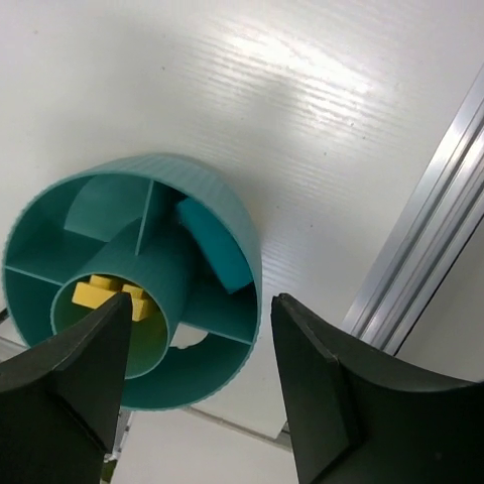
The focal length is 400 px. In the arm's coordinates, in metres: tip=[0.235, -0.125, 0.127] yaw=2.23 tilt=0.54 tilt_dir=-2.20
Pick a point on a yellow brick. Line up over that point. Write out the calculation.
Yellow brick: pixel (90, 296)
Where the gripper would land: (229, 227)
Offset right in the image ≈ -0.054 m
Offset up in the image ≈ -0.010 m
Image right, in the arm's axes = (cos(yaw), sin(yaw)) = (cos(2.23), sin(2.23)) = (-0.612, 0.790)
Image up, in the arm's axes = (-sin(yaw), cos(yaw)) = (-0.790, -0.612)
Move = offset right × image right + offset up × image up = -0.054 × (-0.612, 0.790) + (-0.010) × (-0.790, -0.612) = (0.041, -0.037) m
Goal = tip + move = (0.235, -0.125) + (0.041, -0.037) = (0.276, -0.162) m
Distance to move = √(0.041² + (-0.037)²) = 0.055 m
Lined up before moving (within 0.02 m)? 0.055 ≥ 0.02, so no
